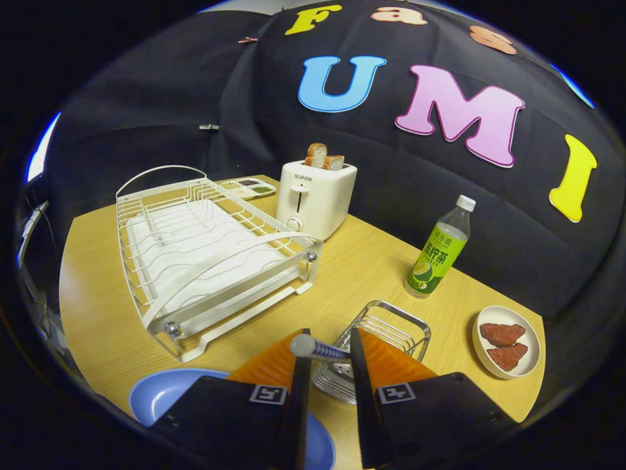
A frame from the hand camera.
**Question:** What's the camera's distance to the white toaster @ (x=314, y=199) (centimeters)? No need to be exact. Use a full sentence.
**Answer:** In camera coordinates, the white toaster @ (x=314, y=199) has a depth of 38 cm.

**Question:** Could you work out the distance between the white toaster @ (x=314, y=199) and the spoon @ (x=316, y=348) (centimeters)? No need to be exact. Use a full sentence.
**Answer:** From the white toaster @ (x=314, y=199) to the spoon @ (x=316, y=348) it is 32 cm.

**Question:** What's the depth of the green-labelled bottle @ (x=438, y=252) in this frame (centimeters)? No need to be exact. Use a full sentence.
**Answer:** The picture puts the green-labelled bottle @ (x=438, y=252) at a depth of 29 cm.

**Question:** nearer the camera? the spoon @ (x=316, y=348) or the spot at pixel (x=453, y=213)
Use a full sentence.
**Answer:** Looking at the spoon @ (x=316, y=348) and the spot at pixel (x=453, y=213), what sits nearer the lens is the spoon @ (x=316, y=348).

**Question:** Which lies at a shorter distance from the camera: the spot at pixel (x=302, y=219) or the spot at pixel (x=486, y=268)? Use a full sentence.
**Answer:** From the camera's viewpoint, the closer of the spot at pixel (x=302, y=219) and the spot at pixel (x=486, y=268) is the spot at pixel (x=302, y=219).

